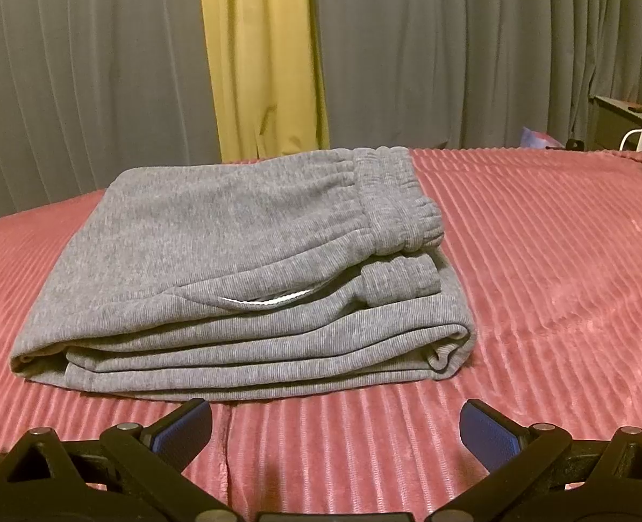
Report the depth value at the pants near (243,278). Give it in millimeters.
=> ~219 mm
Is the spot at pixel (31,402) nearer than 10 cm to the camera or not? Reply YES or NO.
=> NO
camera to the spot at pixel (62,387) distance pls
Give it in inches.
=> ~9.0 in
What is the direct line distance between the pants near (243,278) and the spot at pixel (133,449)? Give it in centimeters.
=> ~15.1 cm
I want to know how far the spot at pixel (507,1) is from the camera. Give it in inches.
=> ~36.7 in
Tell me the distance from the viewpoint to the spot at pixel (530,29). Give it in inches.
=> ~38.0 in
